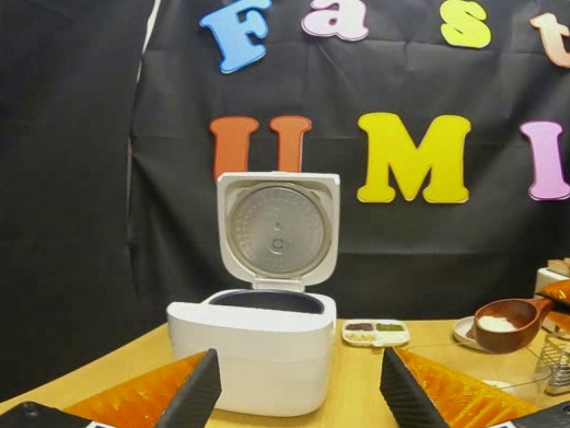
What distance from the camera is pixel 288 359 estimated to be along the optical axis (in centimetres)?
38.4

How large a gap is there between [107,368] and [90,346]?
20.29 inches

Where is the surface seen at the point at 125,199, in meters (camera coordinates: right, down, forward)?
(-0.520, -0.049, 1.053)

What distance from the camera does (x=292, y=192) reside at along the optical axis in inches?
24.03

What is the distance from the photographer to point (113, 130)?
98.6cm

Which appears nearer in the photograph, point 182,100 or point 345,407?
point 345,407

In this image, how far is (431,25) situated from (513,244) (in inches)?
33.29

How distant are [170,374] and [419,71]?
109.9 centimetres

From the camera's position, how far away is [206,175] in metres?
1.053

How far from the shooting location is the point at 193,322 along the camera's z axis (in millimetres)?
394

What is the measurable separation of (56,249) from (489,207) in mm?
1249

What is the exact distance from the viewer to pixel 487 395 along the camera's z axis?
0.089 m

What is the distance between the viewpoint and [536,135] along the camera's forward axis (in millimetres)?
845

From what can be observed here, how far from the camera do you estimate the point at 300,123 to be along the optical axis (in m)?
1.006

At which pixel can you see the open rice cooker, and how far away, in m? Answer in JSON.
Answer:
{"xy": [254, 350], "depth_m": 0.384}

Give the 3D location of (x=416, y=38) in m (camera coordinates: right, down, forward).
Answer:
(0.410, -0.640, 0.935)

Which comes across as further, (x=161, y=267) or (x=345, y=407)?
(x=161, y=267)
